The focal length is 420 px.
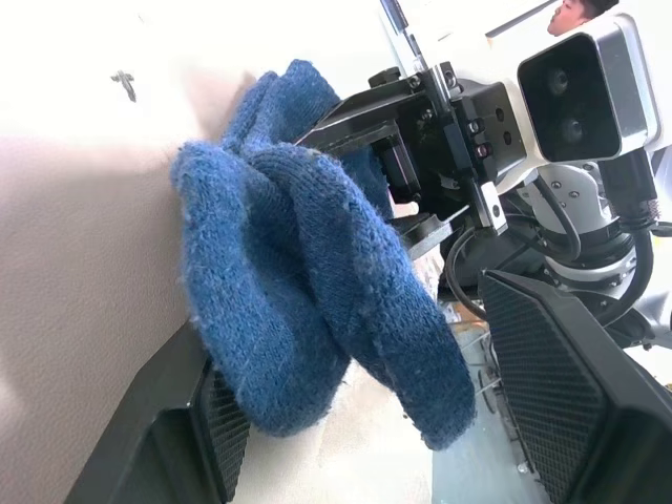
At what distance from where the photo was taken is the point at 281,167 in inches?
3.60

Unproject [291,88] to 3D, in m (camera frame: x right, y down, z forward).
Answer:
(-0.016, -0.058, 0.143)

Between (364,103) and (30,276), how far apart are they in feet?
0.380

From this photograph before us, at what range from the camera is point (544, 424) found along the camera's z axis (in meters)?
0.073

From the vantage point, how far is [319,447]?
12.6cm

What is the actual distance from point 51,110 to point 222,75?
71 millimetres

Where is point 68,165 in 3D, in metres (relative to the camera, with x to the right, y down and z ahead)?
(-0.056, -0.019, 0.085)

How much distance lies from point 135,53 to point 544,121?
0.430 ft

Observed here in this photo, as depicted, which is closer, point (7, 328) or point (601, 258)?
point (7, 328)

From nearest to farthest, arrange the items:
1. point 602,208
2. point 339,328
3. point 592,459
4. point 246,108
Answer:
point 592,459 → point 339,328 → point 246,108 → point 602,208

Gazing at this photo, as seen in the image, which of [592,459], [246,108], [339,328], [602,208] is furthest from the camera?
[602,208]

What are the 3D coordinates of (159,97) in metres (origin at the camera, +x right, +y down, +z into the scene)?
(-0.050, -0.045, 0.116)

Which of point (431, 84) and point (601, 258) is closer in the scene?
point (431, 84)

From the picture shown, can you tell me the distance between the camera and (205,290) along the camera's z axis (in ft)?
0.238

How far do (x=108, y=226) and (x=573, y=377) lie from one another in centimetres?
9.1

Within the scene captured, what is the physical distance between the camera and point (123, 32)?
0.370 feet

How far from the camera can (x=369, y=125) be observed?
0.148 meters

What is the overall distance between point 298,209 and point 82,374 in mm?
51

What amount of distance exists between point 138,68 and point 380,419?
15.0cm

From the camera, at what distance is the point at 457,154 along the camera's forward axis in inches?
6.04

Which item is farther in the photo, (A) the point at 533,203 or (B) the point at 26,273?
(A) the point at 533,203

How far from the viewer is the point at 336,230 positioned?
0.085 metres

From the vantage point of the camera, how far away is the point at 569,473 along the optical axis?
0.217 ft
